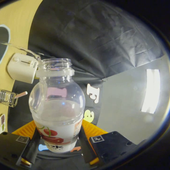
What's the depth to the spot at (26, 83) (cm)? 60 centimetres
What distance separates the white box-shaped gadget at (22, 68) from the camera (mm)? 265 millimetres
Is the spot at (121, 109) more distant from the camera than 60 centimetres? Yes
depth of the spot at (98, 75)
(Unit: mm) 1458 millimetres
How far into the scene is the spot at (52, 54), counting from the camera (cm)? 82 centimetres
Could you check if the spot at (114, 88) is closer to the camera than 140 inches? Yes
